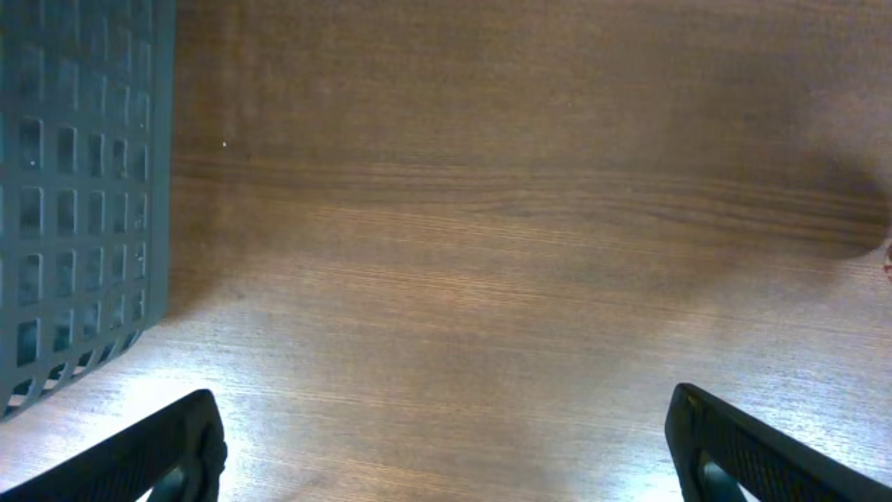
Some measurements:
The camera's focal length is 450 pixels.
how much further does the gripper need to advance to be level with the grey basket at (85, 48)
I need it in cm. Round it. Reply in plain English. Moving straight along its axis, the tool tip reaches the level of the grey basket at (85, 48) after 22 cm.
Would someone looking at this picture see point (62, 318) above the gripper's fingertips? Yes.
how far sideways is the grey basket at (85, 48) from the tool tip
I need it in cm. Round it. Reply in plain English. The TCP must translate sideways to align with the grey basket at (85, 48), by 22 cm to the left.
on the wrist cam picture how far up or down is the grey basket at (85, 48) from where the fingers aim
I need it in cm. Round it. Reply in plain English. The vertical component of the grey basket at (85, 48)'s offset from the gripper axis, in the wrist image, is 6 cm up.
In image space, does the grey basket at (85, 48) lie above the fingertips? Yes.
